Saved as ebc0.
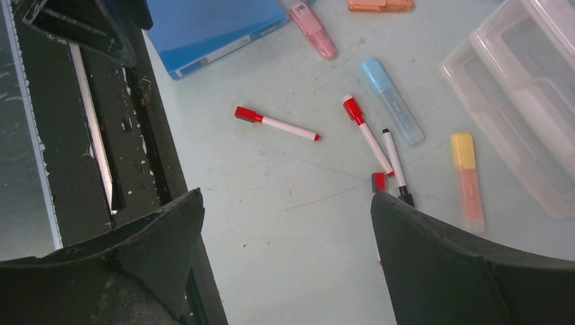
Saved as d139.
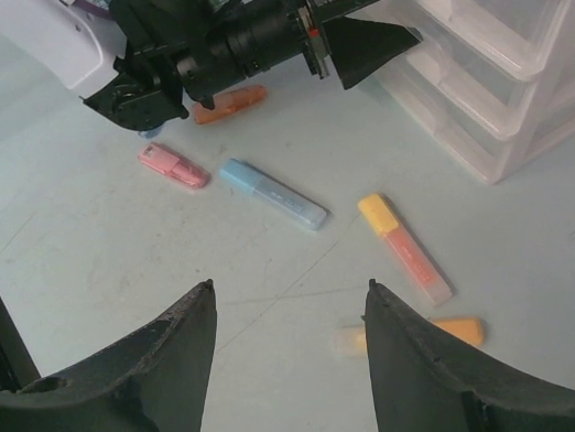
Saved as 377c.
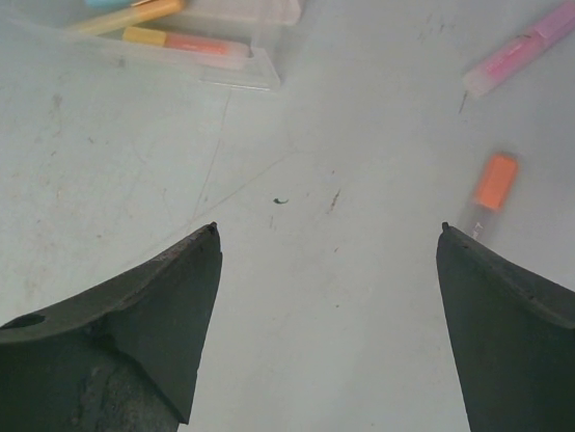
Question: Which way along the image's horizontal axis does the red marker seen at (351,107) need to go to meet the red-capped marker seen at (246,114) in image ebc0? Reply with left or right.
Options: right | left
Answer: left

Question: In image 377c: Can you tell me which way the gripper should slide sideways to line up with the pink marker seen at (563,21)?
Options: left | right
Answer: right

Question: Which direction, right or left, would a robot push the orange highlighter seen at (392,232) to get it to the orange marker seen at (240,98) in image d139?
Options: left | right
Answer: left

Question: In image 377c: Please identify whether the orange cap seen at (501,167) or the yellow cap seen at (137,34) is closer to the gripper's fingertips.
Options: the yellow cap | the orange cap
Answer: the orange cap

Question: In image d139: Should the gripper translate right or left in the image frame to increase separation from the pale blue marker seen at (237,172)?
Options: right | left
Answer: right

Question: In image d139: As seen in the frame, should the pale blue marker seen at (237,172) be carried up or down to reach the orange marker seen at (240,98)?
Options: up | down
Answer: up

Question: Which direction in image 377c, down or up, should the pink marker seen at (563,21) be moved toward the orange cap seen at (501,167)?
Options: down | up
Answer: down

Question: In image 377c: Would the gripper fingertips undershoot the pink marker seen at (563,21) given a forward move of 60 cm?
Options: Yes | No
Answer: No

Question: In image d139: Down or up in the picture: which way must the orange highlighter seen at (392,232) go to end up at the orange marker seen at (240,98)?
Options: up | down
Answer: up

